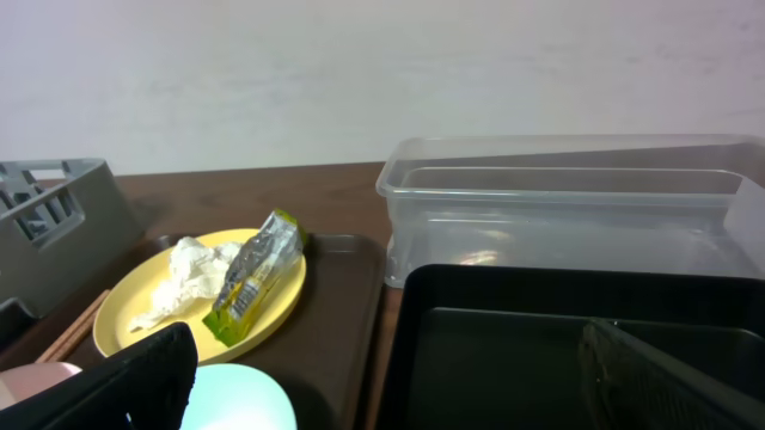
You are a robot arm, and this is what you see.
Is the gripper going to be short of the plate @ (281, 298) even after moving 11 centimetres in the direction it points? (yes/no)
yes
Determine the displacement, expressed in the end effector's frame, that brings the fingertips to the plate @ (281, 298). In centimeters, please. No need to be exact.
left 9 centimetres, down 14 centimetres, forward 21 centimetres
